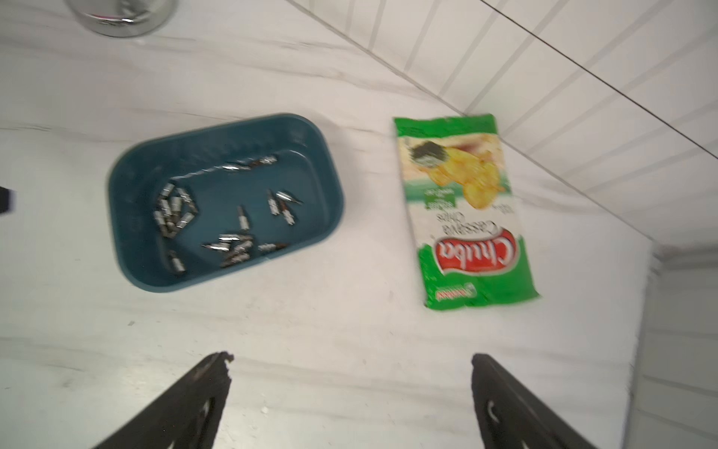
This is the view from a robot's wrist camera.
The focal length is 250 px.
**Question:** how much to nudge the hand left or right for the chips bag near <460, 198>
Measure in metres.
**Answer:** 0.166 m to the right.

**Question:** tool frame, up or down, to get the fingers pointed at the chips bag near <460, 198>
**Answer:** Down.

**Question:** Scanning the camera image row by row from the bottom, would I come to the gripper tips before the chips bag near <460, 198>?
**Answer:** Yes.

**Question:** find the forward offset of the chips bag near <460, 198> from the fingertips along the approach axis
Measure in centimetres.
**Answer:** 30.5 cm.

